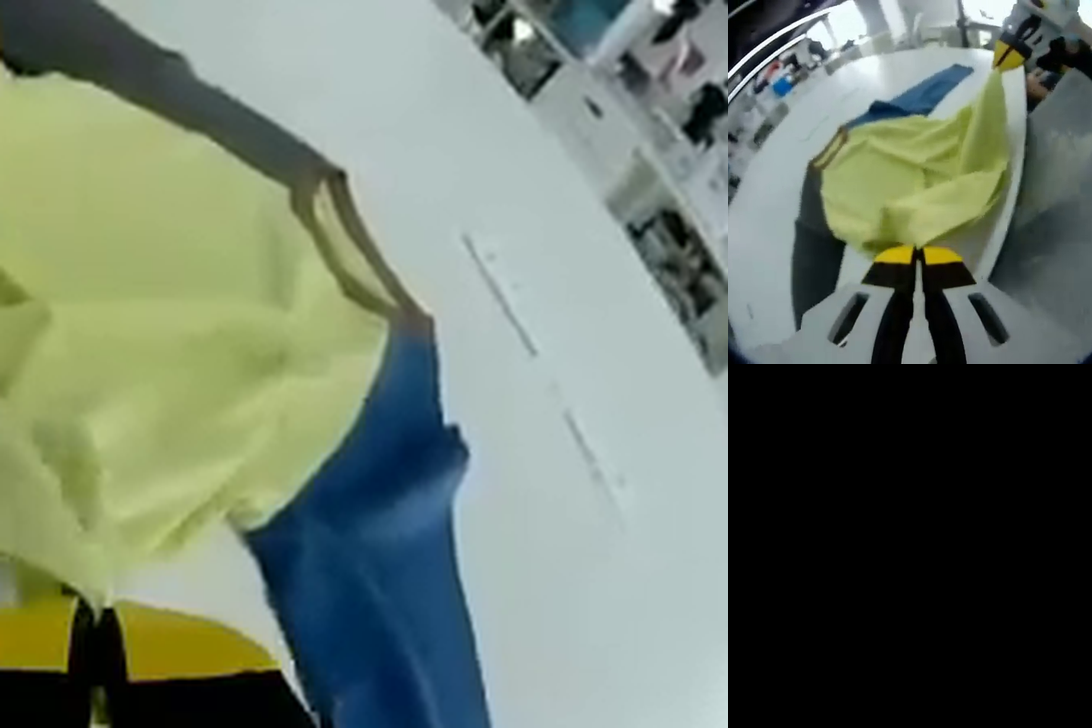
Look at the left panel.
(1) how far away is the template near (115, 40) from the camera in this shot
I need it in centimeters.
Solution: Roughly 43.2 cm.
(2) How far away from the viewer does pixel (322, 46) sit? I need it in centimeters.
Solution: Its depth is about 67.4 cm.
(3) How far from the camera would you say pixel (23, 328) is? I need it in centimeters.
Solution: It's roughly 25.8 cm from the lens.
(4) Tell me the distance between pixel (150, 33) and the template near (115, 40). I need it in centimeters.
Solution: Somewhere around 4.6 cm.
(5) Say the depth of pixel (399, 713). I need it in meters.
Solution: About 0.297 m.
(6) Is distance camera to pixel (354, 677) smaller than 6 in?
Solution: no
